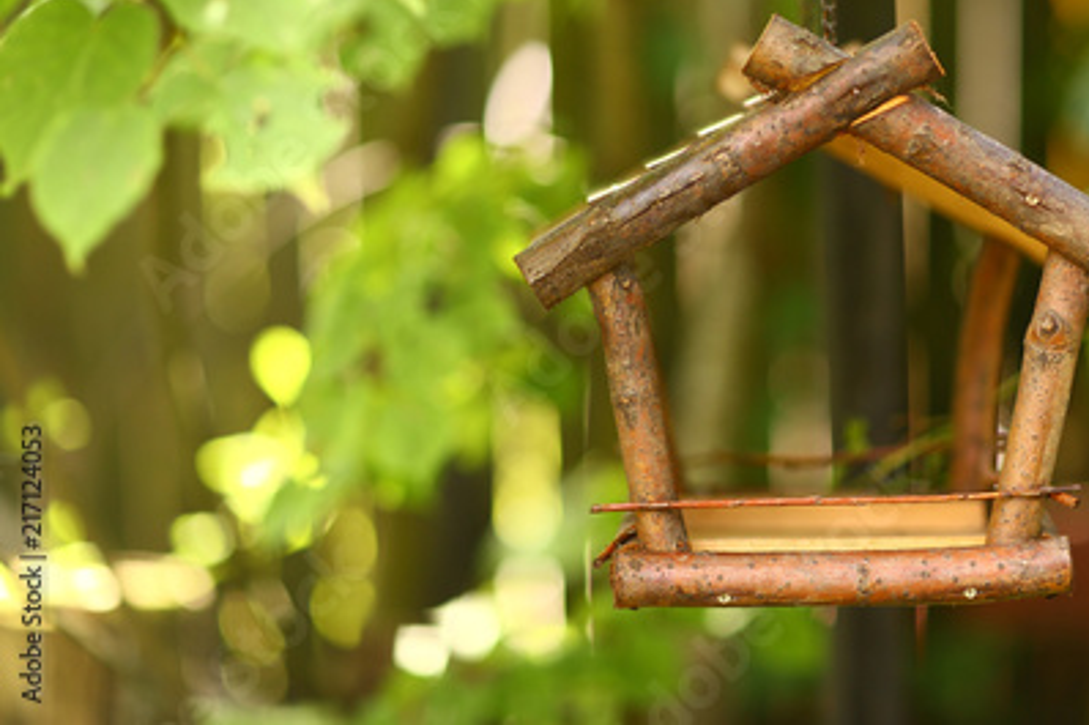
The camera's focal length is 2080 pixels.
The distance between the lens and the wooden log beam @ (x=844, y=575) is 85.7 cm.
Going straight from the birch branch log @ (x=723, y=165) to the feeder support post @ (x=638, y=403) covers 10.8 cm.
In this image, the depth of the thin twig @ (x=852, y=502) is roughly 83.3 cm.
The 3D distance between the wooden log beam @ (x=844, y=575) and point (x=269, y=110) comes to 35.6 cm.
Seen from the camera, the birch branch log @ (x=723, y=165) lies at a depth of 86.5 cm.
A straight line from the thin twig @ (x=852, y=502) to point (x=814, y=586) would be 4.7 cm long.
